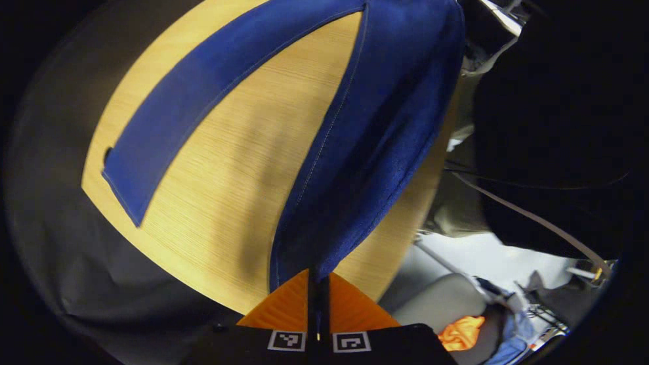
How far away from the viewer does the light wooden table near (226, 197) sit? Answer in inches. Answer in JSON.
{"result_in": 8.3}
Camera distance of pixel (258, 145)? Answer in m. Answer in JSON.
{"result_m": 0.213}
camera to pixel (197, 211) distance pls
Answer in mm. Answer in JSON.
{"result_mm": 213}
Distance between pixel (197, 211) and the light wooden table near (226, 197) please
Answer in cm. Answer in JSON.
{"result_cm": 4.7}
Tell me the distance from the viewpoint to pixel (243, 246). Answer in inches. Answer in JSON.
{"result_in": 8.2}
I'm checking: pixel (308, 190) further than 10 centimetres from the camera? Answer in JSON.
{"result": true}
